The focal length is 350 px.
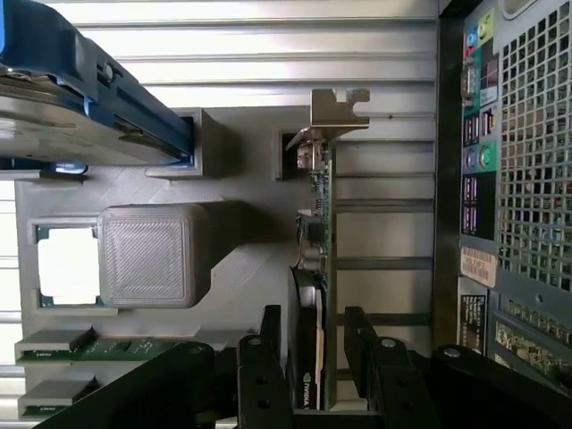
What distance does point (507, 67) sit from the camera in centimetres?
17.0

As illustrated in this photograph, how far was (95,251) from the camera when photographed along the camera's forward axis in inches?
8.83

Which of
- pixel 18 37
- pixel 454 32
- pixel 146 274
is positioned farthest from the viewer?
pixel 454 32

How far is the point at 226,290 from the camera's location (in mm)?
239

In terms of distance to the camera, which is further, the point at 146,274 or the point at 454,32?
the point at 454,32

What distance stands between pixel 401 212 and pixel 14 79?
0.214 meters

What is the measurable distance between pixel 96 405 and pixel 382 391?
0.208 ft

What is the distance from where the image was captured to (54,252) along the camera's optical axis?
0.225 meters

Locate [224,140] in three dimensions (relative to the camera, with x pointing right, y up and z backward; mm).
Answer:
(-40, 52, -234)

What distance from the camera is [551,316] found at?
0.140 meters

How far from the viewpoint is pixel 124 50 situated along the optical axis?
0.239 metres

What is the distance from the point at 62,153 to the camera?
18.5cm

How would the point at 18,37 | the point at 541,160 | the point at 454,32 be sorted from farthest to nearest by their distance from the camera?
the point at 454,32 → the point at 541,160 → the point at 18,37

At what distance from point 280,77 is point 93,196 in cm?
15.0

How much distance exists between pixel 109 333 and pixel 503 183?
0.857ft

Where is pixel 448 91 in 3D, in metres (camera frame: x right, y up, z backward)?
(0.100, 0.078, -0.213)

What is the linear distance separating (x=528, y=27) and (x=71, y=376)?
33.3 cm

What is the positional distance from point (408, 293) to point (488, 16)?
0.171 metres

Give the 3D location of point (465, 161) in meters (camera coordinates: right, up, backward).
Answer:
(0.109, 0.035, -0.212)

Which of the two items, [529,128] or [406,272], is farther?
[406,272]

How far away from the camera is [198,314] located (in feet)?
0.789

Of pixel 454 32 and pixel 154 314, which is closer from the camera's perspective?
pixel 454 32

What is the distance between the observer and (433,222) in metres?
0.238
